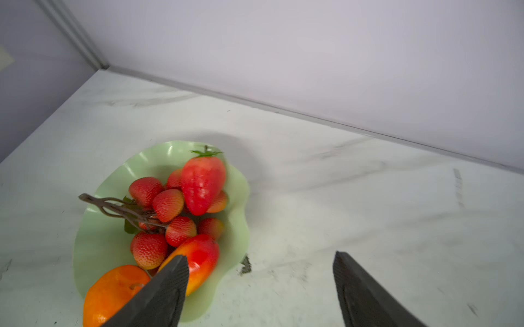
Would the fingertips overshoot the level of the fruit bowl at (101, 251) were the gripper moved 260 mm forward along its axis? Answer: yes
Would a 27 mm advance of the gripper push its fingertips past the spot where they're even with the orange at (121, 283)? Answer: no
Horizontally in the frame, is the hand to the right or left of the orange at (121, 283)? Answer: right
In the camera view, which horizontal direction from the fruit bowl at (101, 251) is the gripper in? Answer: right
